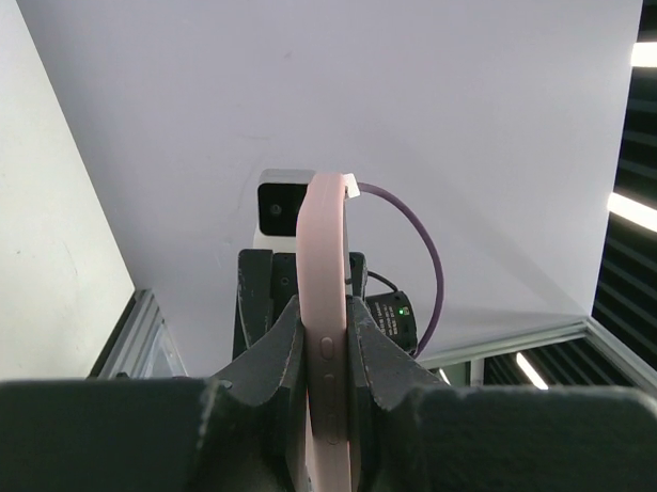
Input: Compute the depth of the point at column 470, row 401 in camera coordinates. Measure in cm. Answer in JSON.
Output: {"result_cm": 3.3}
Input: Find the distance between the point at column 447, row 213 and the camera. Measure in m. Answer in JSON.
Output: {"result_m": 0.801}
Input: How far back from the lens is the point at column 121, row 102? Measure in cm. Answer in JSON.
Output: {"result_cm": 65.1}
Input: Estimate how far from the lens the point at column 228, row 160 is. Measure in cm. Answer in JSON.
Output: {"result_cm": 71.0}
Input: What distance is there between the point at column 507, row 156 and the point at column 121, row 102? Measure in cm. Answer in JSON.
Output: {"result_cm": 66.2}
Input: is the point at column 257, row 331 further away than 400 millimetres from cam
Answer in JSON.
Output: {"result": false}
